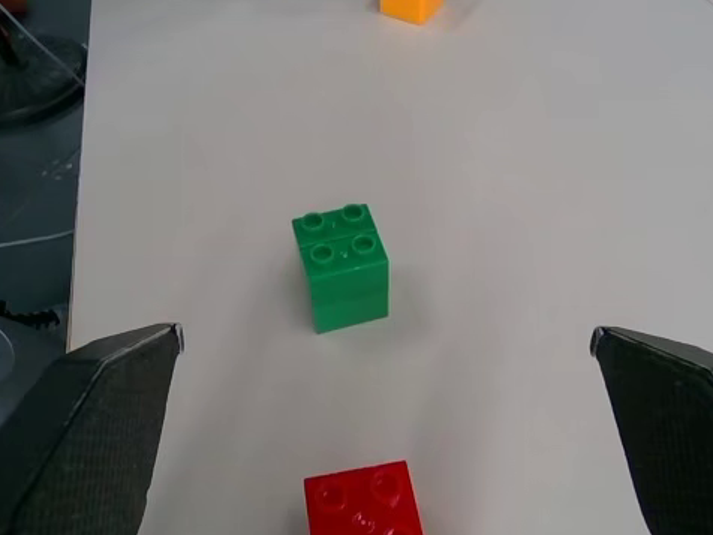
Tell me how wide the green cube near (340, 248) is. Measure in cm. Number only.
2.9

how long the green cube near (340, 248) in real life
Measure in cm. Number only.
4.5

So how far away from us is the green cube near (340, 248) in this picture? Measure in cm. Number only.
21.4

